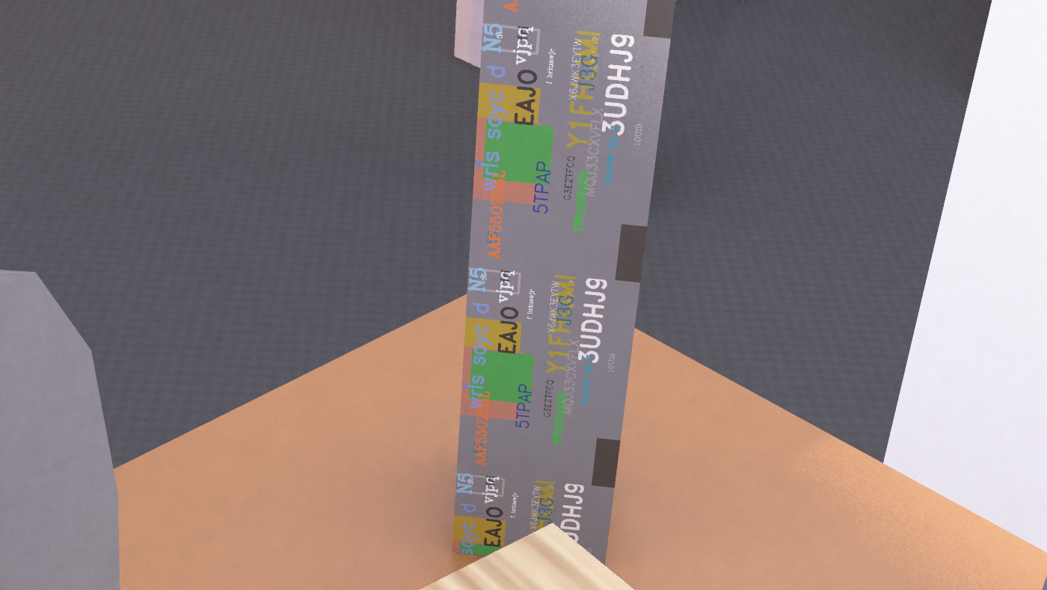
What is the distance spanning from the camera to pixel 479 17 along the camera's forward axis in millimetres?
2384

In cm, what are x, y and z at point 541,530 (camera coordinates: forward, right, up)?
(35.1, 0.4, -5.1)

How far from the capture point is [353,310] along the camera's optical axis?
1.846 m

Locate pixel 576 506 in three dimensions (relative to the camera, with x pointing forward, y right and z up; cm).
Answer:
(41.0, 1.3, -5.3)

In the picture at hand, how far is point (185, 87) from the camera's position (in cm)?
230.4

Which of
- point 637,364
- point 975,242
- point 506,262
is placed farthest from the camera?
point 975,242

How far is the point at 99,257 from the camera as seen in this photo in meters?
1.904

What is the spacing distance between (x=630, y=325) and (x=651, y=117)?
5.4cm

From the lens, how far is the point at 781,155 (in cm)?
225.2

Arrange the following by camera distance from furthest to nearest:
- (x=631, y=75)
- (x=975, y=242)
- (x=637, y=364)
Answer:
(x=975, y=242)
(x=637, y=364)
(x=631, y=75)

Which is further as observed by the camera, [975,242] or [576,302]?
[975,242]

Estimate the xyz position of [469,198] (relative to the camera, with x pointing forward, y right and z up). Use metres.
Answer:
(2.086, -0.070, 0.124)

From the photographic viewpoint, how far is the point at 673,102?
2373 millimetres

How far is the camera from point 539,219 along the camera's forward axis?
1.205 feet

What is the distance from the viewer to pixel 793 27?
8.693 feet

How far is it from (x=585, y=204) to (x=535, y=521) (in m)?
0.093

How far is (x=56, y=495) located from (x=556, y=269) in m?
0.226

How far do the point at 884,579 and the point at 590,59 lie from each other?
0.168m

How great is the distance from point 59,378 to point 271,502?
0.286m

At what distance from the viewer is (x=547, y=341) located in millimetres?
384

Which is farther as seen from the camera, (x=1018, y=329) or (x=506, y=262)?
(x=1018, y=329)

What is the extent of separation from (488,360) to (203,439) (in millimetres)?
108
